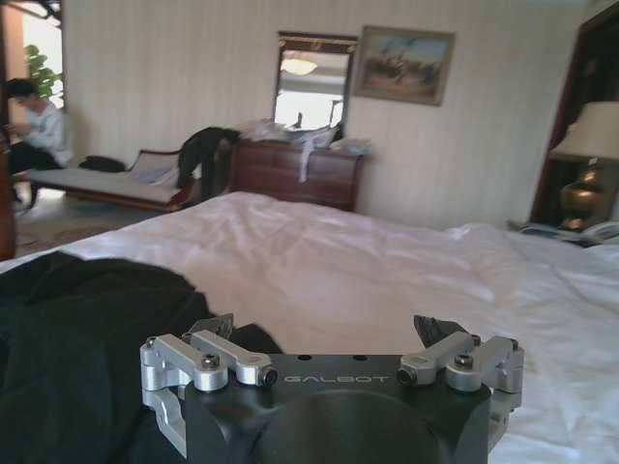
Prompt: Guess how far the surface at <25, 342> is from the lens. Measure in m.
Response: 0.346

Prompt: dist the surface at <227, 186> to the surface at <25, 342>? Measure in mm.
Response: 3274

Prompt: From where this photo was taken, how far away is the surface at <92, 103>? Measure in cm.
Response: 411.9

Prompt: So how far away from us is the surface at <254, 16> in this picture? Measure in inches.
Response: 141.7

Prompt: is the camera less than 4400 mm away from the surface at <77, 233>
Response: Yes

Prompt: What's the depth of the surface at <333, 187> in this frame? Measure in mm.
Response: 3302

